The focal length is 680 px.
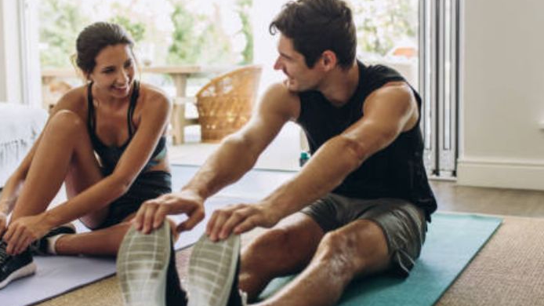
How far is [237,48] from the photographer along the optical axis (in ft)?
25.4

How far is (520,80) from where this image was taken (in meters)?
3.40

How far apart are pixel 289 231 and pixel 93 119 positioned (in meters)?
0.78

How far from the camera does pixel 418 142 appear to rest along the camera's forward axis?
186cm

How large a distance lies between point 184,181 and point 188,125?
2550 millimetres

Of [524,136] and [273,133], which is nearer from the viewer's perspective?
[273,133]

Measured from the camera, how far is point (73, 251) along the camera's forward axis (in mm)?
2160

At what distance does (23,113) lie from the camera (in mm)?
3741

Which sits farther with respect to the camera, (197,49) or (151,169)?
(197,49)

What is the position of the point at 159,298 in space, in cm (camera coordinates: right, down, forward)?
(-20, 26, 121)

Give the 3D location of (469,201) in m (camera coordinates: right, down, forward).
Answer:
(0.90, 0.22, 3.09)

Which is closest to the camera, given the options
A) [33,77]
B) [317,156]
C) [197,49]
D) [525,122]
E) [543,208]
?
[317,156]

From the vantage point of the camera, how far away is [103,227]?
2228 millimetres

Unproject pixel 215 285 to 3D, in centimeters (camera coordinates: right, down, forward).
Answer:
(-10, 23, 117)

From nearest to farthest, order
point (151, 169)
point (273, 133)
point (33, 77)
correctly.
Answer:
1. point (273, 133)
2. point (151, 169)
3. point (33, 77)

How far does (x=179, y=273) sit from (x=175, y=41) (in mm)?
6210

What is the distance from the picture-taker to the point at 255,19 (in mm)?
7218

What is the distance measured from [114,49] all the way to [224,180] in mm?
665

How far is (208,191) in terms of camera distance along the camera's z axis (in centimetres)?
148

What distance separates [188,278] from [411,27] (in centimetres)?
499

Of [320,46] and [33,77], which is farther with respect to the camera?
[33,77]

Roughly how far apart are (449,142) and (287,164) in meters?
1.24

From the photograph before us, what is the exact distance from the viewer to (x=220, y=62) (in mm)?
7873
